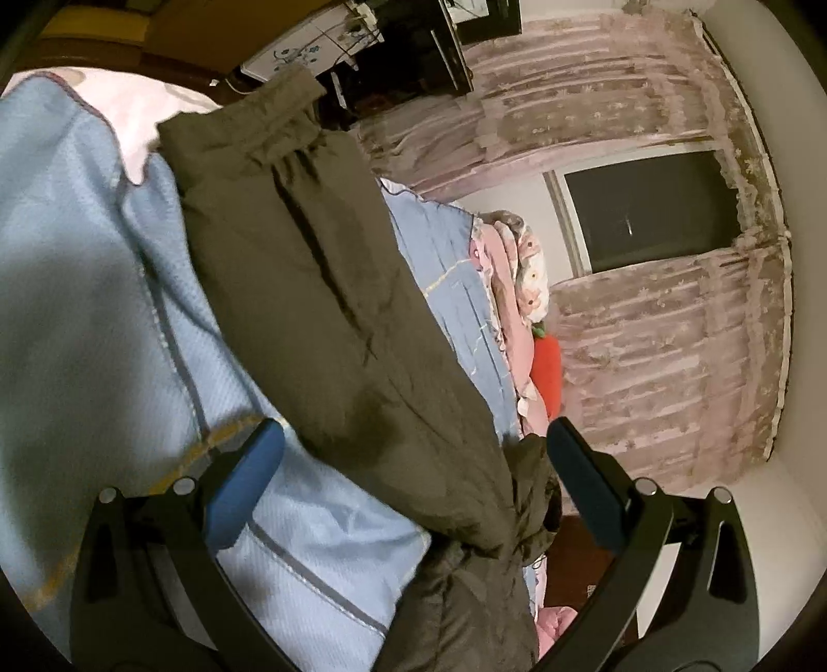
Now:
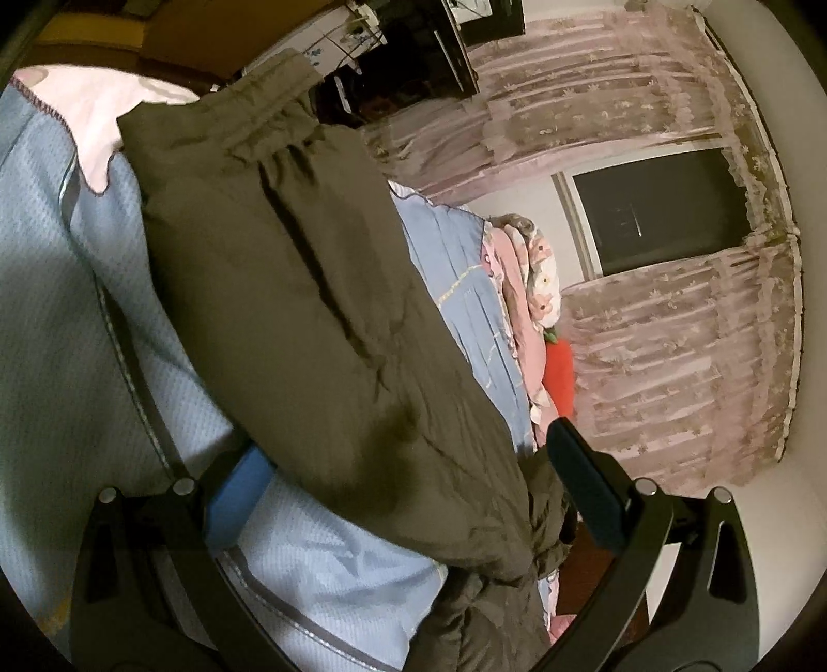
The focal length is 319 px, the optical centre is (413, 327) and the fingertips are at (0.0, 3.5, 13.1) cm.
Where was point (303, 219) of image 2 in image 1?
[308, 213]
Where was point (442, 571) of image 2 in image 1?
[426, 538]
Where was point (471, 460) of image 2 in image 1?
[450, 431]
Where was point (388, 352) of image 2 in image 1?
[376, 326]
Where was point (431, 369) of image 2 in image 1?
[415, 347]
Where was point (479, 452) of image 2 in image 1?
[459, 426]
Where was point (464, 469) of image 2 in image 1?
[443, 438]
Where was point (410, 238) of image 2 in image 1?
[400, 230]
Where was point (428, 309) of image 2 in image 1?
[414, 295]
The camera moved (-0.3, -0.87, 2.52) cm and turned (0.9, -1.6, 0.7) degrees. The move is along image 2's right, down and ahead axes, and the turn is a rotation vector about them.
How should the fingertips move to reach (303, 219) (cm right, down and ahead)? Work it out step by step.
Same point in image 1: (308, 213)
Lens distortion: too large to triangulate
Estimated depth ≈ 11.1 cm
Right of the camera ≈ -4.2 cm
Down from the camera ≈ -4.1 cm
From the fingertips = (right, down, depth) − fingertips = (-4.2, -4.1, 11.1) − (0.0, 3.5, 13.1) = (-4.2, -7.6, -2.0) cm
Between the fingers? no
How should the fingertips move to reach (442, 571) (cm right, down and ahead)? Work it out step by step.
Same point in image 1: (426, 538)
Lens distortion: too large to triangulate
Estimated depth ≈ 18.4 cm
Right of the camera ≈ 2.2 cm
Down from the camera ≈ 18.2 cm
From the fingertips = (right, down, depth) − fingertips = (2.2, 18.2, 18.4) − (0.0, 3.5, 13.1) = (2.2, 14.7, 5.3) cm
Between the fingers? no
